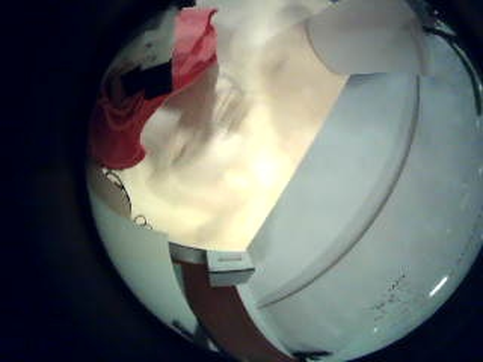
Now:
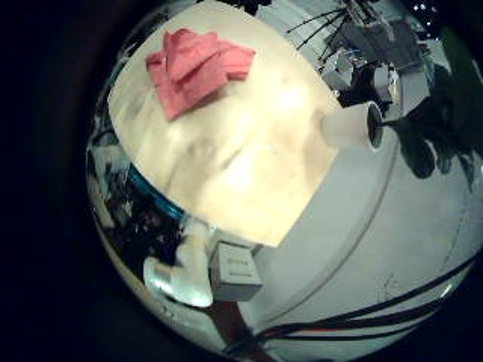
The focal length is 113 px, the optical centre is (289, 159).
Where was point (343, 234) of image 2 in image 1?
[345, 216]
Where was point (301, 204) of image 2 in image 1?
[272, 189]
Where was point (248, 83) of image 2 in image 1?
out of view
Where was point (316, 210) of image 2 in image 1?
[309, 181]
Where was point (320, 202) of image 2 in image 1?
[315, 171]
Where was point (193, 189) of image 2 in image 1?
out of view
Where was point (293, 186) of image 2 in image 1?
[244, 154]
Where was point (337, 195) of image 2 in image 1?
[338, 162]
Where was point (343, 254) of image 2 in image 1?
[345, 242]
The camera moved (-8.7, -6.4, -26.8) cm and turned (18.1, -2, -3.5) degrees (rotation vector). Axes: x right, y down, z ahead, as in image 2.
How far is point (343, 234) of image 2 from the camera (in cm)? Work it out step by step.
In image 1: (345, 216)
Lens distortion: too large to triangulate
Depth by eye ≈ 65.0 cm
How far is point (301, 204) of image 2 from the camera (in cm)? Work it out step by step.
In image 1: (272, 189)
Lens distortion: small
Without the rotation = (272, 189) rotated by (-18.1, 2, 3.5) degrees = (271, 231)
Disparity in x = 271 - 301 = -30 px
Pixels from centre = 271 - 289 = -18 px
Depth = (focal length · move right - pixels from centre · move ahead) / disparity = (113 · (-8.7) - (-18) · (-26.8)) / (-30) = (-983.1 - 482.4) / (-30) = -1465.5 / (-30) = 48.9 cm
